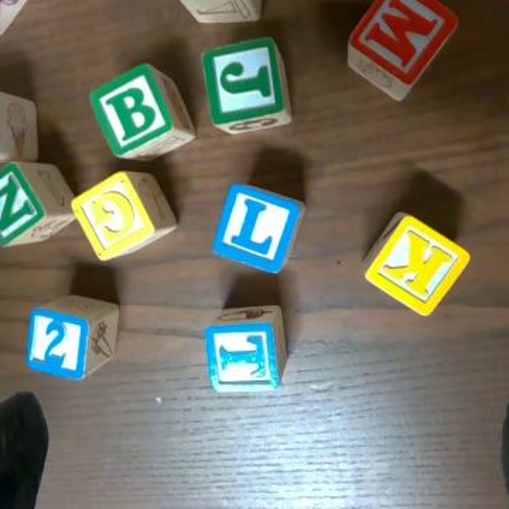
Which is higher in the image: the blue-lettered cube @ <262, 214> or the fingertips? the blue-lettered cube @ <262, 214>
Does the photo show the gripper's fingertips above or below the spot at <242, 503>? above
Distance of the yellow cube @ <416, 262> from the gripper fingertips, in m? around 0.108 metres
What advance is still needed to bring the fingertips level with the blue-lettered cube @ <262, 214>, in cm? around 10.5 centimetres
